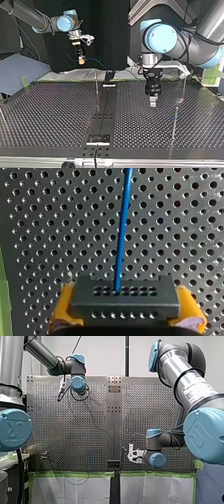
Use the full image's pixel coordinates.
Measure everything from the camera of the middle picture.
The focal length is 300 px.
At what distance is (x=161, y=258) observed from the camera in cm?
37.5

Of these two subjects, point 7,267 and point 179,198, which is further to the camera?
point 7,267

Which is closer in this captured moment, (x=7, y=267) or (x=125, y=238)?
(x=125, y=238)

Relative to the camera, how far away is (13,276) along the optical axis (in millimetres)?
419

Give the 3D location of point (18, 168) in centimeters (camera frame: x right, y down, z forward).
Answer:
(-11.5, -10.3, 37.4)

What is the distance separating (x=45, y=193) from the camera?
37.9 cm

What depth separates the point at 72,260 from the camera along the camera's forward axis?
397 mm

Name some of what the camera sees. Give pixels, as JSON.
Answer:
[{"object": "dark grey connector", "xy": [124, 298]}, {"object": "blue cable", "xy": [123, 224]}]

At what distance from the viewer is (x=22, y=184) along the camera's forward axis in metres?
0.381

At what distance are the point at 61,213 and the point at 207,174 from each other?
182mm

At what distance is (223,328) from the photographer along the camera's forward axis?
0.390 metres

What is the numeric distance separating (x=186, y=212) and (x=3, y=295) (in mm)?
277

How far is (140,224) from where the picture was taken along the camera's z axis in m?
0.367

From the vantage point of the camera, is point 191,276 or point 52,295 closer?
point 191,276

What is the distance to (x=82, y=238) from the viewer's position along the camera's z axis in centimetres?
39.1

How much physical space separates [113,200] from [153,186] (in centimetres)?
5.2

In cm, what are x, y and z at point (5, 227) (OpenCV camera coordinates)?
(-14.0, -3.3, 40.0)

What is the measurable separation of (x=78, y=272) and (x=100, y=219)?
8.2cm
